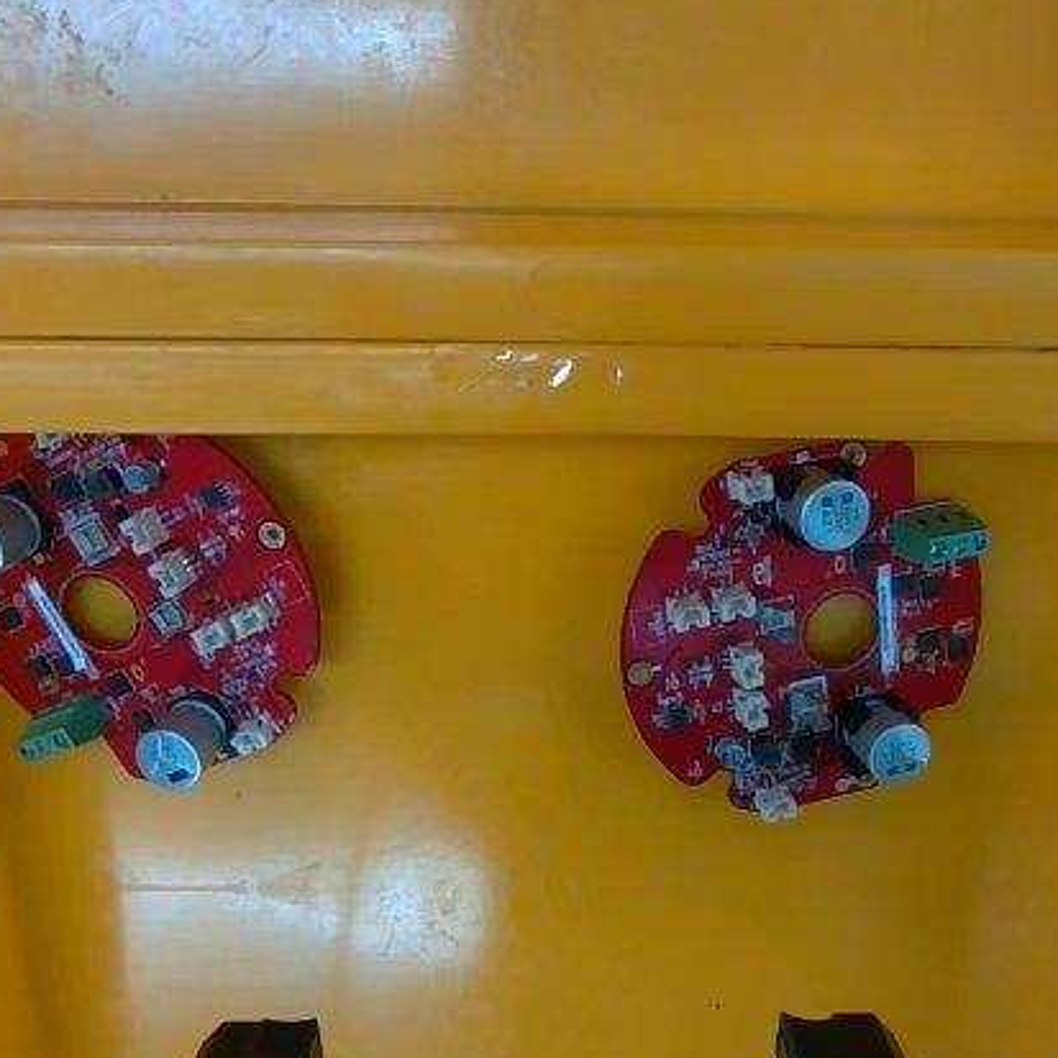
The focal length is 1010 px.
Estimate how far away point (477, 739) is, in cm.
25.6
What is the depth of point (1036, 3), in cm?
20.3
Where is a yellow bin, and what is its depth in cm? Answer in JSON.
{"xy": [480, 193], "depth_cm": 21.4}
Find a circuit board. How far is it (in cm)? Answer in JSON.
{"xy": [690, 626], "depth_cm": 23.1}
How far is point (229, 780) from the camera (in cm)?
25.9
